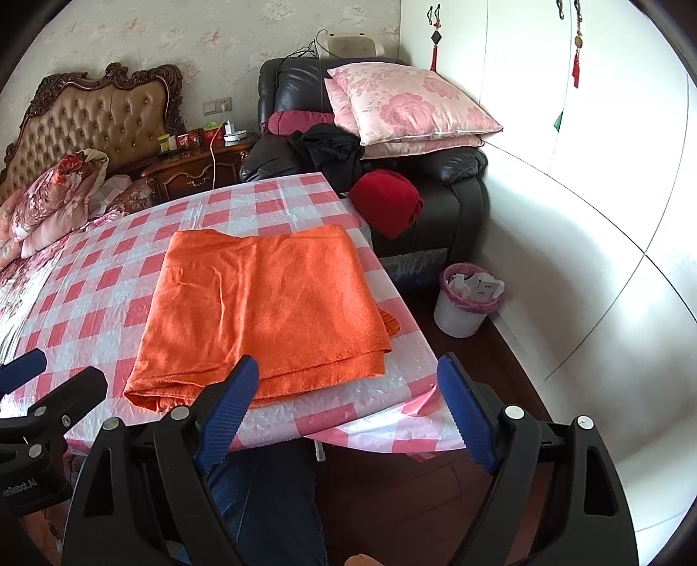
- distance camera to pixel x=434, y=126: 749 millimeters
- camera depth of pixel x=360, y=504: 598 millimeters
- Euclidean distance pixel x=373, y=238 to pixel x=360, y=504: 835 millimeters
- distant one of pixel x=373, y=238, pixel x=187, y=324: pixel x=373, y=238
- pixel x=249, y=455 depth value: 288 millimeters
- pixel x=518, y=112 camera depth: 641 millimeters
